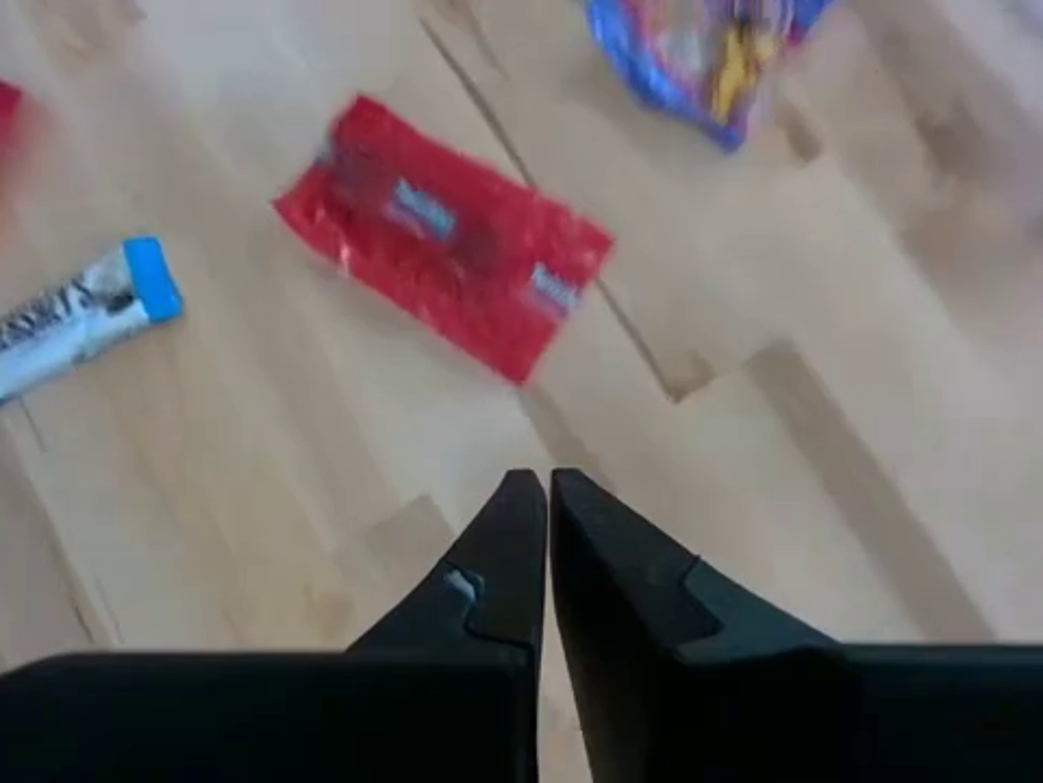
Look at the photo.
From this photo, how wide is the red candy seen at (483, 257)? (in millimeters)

56 mm

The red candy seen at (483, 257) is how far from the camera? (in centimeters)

24.4 cm

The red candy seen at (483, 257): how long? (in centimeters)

10.8 cm

